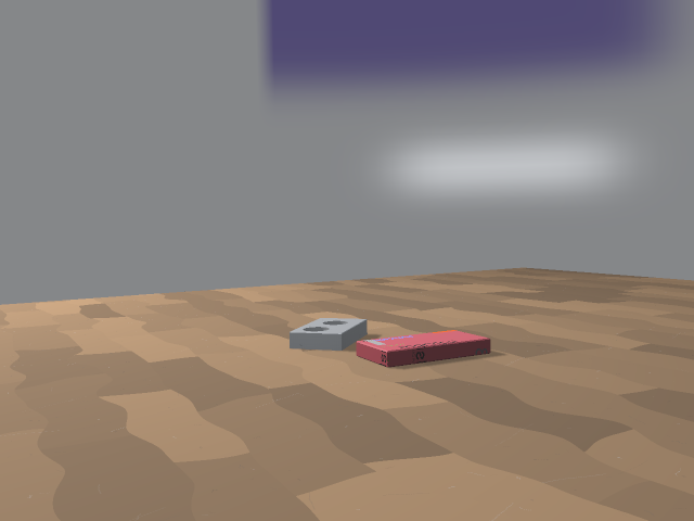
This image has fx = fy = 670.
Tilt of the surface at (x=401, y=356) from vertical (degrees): 1
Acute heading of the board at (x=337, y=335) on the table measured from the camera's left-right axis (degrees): 73
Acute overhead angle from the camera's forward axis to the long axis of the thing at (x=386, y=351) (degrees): 63
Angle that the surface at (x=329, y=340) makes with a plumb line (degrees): 0
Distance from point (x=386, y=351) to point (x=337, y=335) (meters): 0.07
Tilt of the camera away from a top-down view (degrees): 86
